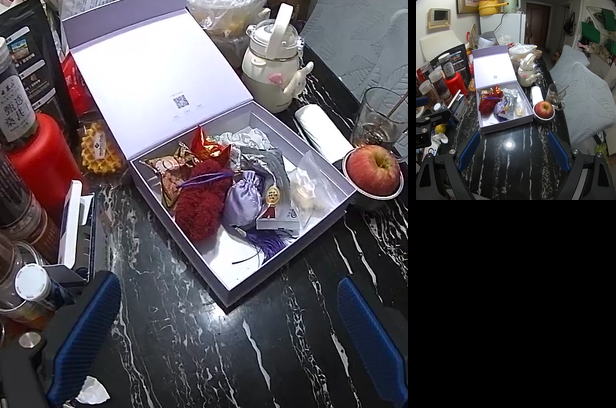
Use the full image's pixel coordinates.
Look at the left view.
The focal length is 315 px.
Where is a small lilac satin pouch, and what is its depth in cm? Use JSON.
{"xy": [246, 199], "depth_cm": 39.2}
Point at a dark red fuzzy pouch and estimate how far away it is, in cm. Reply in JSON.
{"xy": [200, 204], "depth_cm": 37.3}
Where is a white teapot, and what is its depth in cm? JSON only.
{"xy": [274, 68], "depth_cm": 47.4}
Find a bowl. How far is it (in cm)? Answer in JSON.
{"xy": [376, 199], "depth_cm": 39.7}
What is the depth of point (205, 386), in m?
0.304
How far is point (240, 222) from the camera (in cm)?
39.3
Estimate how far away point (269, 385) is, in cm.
30.6
